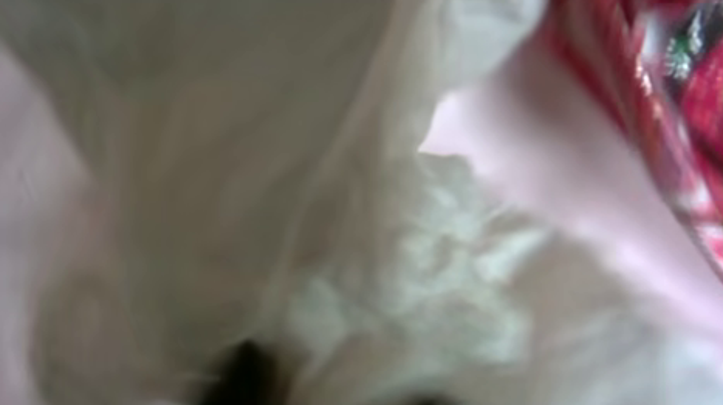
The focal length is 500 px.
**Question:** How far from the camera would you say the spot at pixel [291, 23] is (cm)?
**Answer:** approx. 10.7 cm

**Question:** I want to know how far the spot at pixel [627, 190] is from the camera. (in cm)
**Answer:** approx. 11.9 cm

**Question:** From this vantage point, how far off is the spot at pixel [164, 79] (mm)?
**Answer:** approx. 104 mm

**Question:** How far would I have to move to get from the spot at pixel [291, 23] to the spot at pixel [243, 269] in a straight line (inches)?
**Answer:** approx. 2.1 in

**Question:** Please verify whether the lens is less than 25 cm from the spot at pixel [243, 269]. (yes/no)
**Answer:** yes

